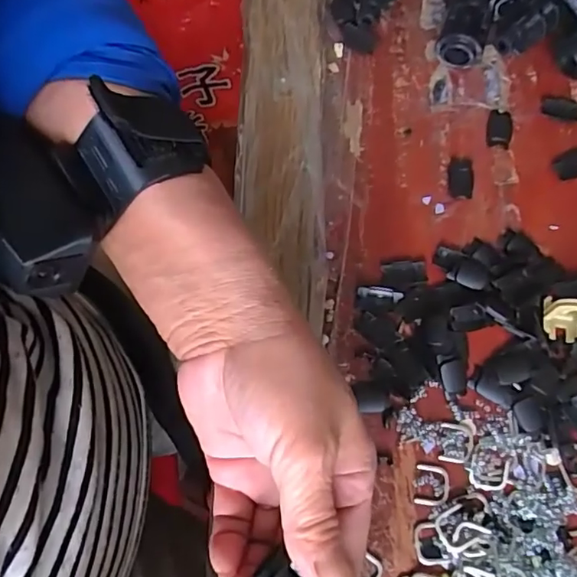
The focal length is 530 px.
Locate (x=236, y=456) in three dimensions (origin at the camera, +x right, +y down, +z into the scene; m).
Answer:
(-0.021, 0.067, 0.209)

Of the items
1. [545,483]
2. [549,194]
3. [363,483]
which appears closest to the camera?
[363,483]

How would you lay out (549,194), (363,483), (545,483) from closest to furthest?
(363,483)
(545,483)
(549,194)

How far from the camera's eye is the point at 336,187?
29.9 centimetres

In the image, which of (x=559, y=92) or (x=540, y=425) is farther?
(x=559, y=92)

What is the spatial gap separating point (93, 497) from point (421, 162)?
255 millimetres

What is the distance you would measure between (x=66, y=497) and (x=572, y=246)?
0.295 m

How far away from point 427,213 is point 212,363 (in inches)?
6.49

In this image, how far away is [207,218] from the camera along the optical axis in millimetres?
200

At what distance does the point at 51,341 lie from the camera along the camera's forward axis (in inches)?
10.50

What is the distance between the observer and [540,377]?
26.8 cm

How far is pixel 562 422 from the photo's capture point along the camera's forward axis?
265mm

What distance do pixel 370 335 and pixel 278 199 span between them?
0.287 ft

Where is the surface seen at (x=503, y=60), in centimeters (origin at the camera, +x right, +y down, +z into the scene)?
(13.2, -13.9, 32.2)

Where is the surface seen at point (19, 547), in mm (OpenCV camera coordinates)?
(-113, 109, 221)

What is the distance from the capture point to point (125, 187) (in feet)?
0.651

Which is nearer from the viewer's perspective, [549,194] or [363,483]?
[363,483]

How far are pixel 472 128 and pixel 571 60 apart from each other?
6.8cm

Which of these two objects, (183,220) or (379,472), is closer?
(183,220)

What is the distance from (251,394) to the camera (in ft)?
0.588

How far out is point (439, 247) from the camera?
290mm

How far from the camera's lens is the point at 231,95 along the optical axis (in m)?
0.788

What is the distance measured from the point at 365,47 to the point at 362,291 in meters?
0.156
